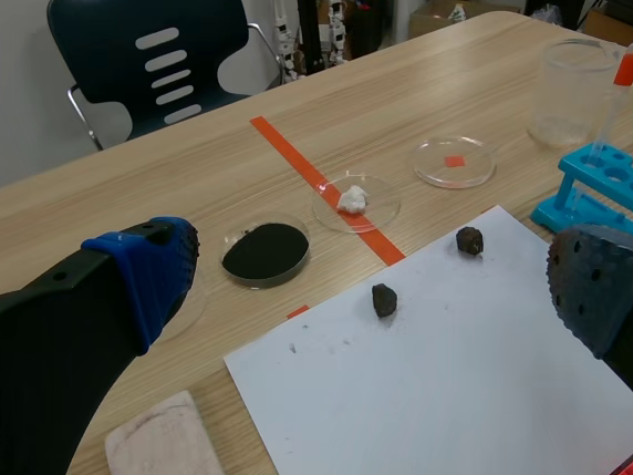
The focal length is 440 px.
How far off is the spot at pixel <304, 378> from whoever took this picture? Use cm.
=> 32.7 cm
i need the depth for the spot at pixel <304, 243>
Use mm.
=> 421 mm
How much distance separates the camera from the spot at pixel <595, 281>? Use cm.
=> 8.9 cm
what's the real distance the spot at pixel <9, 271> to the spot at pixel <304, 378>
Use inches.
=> 13.1 in
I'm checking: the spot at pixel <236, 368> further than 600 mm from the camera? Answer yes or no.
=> No
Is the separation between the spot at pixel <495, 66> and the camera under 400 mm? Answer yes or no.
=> No
